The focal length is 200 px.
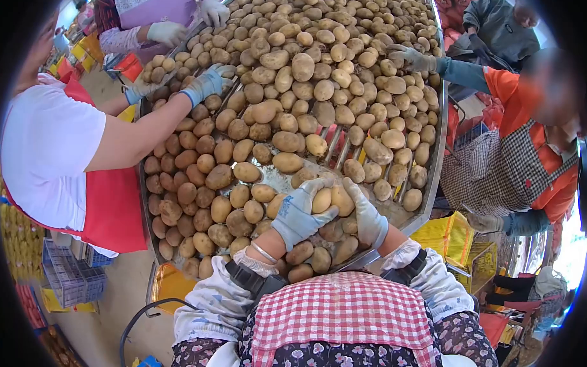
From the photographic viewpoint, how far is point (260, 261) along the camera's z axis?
297mm

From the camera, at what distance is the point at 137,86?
375mm

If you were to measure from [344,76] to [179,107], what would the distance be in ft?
1.381

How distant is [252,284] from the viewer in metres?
0.287

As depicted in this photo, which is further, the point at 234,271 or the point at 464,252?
the point at 464,252

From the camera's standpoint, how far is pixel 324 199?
1.085ft

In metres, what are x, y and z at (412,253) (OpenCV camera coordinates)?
(0.201, 0.117, 0.269)

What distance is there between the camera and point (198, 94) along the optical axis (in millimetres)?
431

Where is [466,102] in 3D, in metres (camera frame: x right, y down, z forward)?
(2.159, -1.036, 1.546)

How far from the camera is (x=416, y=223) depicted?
0.430 metres

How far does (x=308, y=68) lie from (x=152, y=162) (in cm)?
48.9

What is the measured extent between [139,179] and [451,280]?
75.9 cm

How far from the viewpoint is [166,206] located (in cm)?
39.5

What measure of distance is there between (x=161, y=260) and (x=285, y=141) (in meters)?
0.458

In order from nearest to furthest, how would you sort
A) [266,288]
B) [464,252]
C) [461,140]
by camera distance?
[266,288] → [464,252] → [461,140]

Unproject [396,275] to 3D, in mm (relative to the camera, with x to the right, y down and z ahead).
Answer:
(178, 158, 276)

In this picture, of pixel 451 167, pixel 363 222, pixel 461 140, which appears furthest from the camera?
pixel 461 140

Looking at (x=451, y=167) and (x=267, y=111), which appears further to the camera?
(x=451, y=167)

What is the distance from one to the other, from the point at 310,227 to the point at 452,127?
2.971 feet

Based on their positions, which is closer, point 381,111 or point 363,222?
point 363,222

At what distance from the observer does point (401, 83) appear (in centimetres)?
43.9

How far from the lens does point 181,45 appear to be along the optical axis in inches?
19.42

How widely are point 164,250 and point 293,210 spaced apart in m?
0.391
